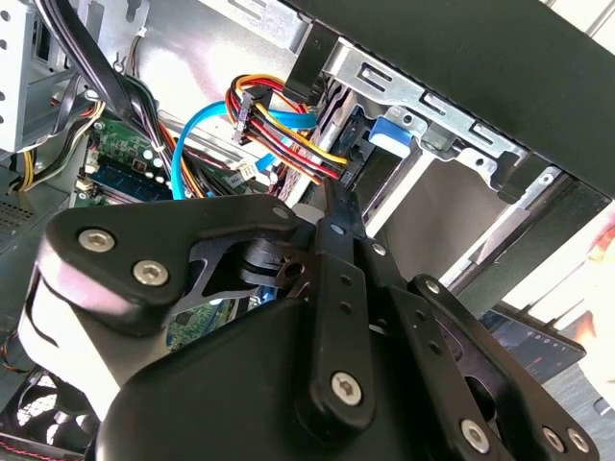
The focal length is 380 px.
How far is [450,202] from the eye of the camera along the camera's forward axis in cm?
23.5

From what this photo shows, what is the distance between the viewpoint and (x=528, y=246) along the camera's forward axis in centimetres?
15.6

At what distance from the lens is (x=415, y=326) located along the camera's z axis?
0.088 meters

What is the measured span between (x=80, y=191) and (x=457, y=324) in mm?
338

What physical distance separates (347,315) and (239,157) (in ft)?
0.866

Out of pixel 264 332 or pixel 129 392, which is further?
pixel 264 332

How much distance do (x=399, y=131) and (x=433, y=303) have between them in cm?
7.1

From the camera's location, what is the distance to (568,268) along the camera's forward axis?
0.377 meters

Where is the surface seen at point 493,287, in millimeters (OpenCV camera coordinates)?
(83, 27, 168)

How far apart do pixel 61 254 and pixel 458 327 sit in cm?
9.6

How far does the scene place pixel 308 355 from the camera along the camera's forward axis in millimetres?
69

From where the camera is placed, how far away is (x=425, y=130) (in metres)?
0.147

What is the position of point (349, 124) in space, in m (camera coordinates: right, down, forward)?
(0.018, -0.044, 0.161)

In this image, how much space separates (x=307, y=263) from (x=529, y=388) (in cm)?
6.2

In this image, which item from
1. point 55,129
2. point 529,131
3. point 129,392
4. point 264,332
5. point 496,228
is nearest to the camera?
point 129,392

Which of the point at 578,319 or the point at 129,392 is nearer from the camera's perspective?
the point at 129,392

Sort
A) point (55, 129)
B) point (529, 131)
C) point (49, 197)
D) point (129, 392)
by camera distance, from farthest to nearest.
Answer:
point (49, 197) → point (55, 129) → point (529, 131) → point (129, 392)

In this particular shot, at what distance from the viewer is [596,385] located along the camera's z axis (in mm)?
479

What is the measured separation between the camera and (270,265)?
0.112 meters

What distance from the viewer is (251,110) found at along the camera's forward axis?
0.152m

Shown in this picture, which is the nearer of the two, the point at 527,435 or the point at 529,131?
the point at 527,435

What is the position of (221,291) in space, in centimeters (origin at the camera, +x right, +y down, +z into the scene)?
(-2.4, 1.8, 10.6)

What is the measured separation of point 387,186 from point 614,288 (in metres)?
0.320
